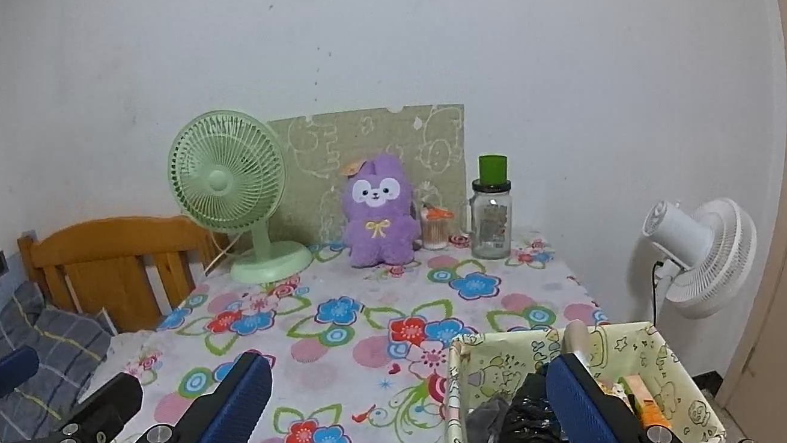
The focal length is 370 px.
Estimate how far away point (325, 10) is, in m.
0.623
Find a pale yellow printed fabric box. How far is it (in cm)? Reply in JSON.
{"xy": [486, 365], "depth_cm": 31.2}
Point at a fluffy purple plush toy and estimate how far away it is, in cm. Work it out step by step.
Pixel: (382, 230)
Endpoints: (344, 211), (411, 208)
Apparent size = √((411 − 344)² + (211 − 208)²) = 67 px
True size ≈ 12.8 cm
Depth = focal length × true size / apparent size = 370 × 12.8 / 67 = 70.7 cm
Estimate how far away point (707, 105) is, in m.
0.661
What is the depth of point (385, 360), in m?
0.435
